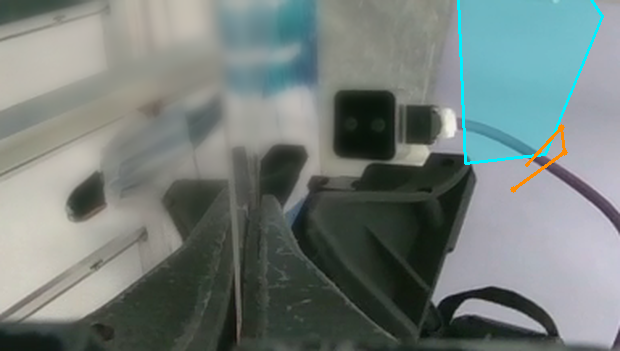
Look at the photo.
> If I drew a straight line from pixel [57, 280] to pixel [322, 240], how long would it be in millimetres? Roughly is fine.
175 mm.
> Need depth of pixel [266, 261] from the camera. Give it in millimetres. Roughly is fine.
103 mm.
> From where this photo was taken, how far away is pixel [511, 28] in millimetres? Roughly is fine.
881 mm.
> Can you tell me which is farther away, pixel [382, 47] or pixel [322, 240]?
Pixel [382, 47].
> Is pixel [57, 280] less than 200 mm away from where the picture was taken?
No.
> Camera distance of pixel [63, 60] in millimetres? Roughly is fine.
335 mm.
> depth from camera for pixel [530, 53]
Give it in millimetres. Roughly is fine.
865 mm.
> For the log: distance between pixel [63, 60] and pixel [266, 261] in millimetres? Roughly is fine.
268 mm.
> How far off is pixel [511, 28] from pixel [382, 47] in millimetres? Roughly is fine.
269 mm.
